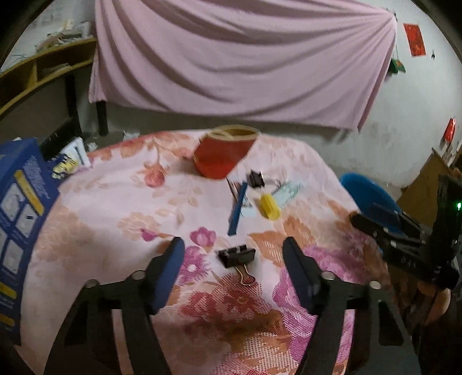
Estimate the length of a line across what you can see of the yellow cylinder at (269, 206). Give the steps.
Actual size: about 3.1 cm
Edges: (263, 194), (276, 219)
Size in pixels = sqrt((276 - 263)^2 + (219 - 194)^2) = 28 px
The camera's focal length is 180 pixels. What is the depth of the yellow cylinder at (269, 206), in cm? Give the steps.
Depth = focal length * actual size / size in pixels = 180 * 3.1 / 28 = 19.9 cm
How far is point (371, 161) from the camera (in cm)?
133.7
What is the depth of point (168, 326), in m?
0.085
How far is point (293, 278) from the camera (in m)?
0.086
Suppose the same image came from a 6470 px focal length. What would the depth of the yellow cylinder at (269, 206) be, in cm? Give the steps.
Depth = focal length * actual size / size in pixels = 6470 * 3.1 / 28 = 716.3 cm
